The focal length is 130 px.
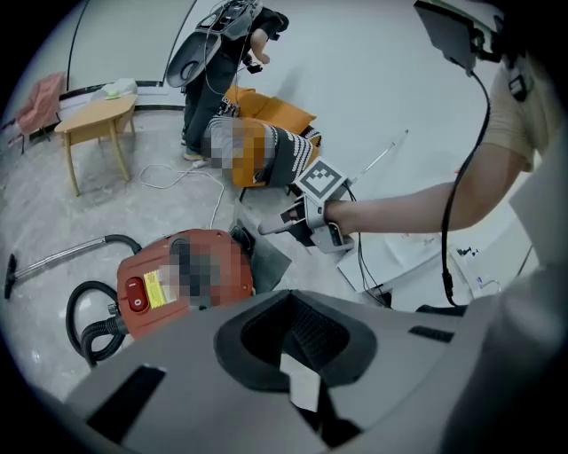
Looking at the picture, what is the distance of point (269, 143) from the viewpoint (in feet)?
2.134

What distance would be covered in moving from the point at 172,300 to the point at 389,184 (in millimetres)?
1259

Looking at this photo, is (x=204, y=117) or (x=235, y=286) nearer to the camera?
(x=235, y=286)

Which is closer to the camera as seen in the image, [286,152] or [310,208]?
[310,208]

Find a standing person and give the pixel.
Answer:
(222, 80)

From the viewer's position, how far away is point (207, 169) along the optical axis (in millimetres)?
1001

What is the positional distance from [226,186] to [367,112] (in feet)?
4.159

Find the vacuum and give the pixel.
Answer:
[182, 279]

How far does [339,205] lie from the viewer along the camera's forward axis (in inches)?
8.69

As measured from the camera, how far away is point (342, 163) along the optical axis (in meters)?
1.036

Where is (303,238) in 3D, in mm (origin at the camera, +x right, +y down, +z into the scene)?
(33, 24, 274)

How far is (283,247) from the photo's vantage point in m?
0.914

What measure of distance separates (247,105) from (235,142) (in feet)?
2.326

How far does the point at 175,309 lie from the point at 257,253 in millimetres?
221

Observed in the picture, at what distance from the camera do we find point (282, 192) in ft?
4.395

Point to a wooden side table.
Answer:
(93, 116)

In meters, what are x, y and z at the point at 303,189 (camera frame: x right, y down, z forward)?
(0.027, -0.063, 0.221)

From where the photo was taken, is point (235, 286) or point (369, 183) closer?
point (235, 286)

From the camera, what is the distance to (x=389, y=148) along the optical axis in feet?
2.465

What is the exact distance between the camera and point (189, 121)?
2.762 feet
